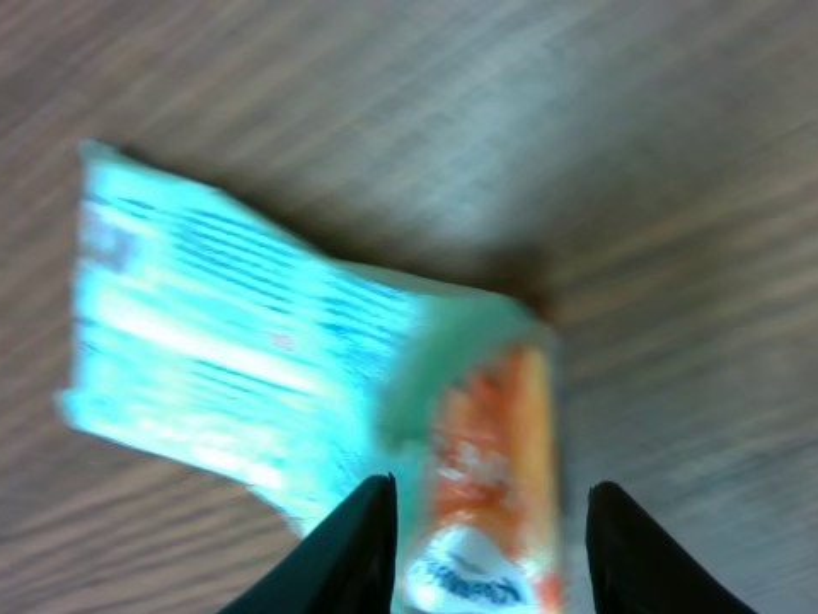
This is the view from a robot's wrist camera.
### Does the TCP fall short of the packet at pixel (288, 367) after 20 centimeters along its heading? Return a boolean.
false

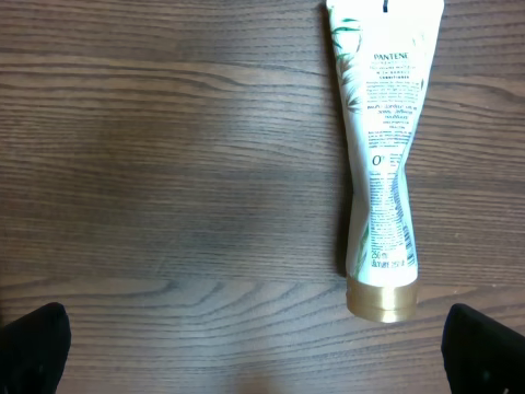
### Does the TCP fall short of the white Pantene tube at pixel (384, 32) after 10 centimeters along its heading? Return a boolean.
true

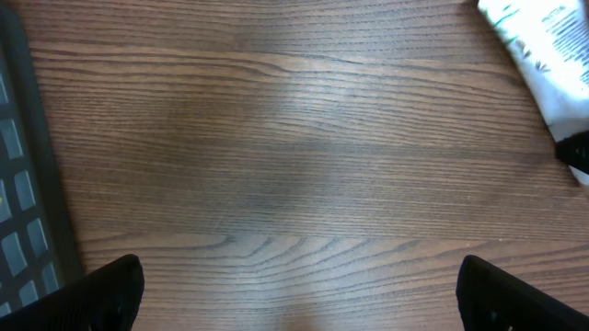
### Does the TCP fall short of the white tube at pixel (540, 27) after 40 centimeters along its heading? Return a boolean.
false

